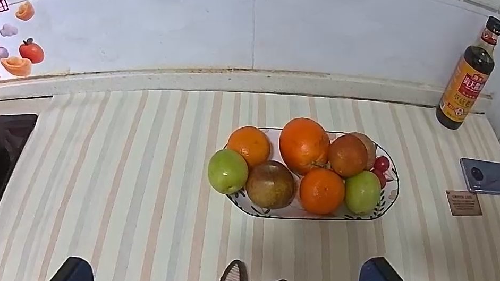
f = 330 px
> Distance, the brownish fruit near <269, 183> to the striped mat near <127, 186>? A rough figure will do.
22 centimetres
> Determine whether the brownish fruit near <269, 183> is wider than 10 centimetres.
no
> Tell me how far into the scene the brownish fruit near <269, 183> sits, measured from the camera. A rough figure will do.
41 centimetres
> Checking: how far is the oval patterned dish near <391, 183> from my camera right now? A rough figure will do.
45 centimetres
